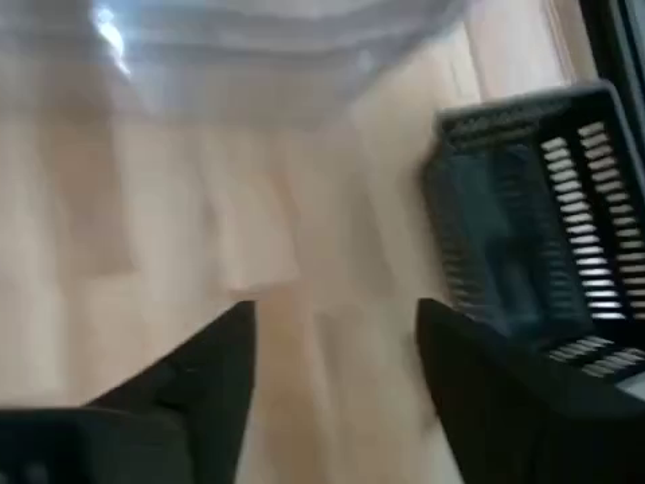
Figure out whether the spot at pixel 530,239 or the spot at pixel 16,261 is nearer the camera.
the spot at pixel 16,261

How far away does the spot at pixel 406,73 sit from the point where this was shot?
27.4cm

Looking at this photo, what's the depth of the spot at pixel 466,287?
26.2cm

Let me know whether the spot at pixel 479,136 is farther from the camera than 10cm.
yes

